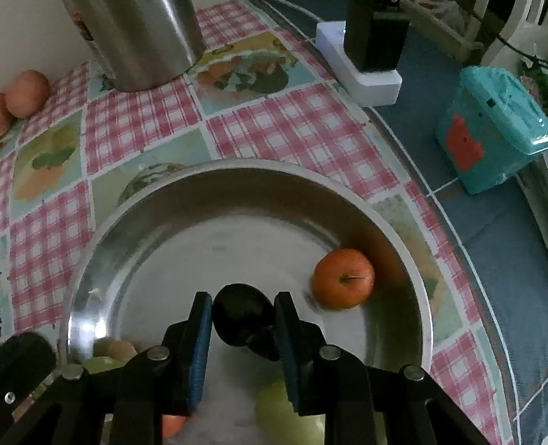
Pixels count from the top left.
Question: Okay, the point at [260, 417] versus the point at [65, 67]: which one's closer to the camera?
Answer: point at [260, 417]

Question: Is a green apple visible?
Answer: Yes.

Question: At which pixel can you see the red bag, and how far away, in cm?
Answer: No red bag visible.

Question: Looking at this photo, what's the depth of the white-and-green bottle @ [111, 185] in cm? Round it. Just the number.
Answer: No white-and-green bottle in view.

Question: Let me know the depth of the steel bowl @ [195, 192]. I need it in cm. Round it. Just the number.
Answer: 18

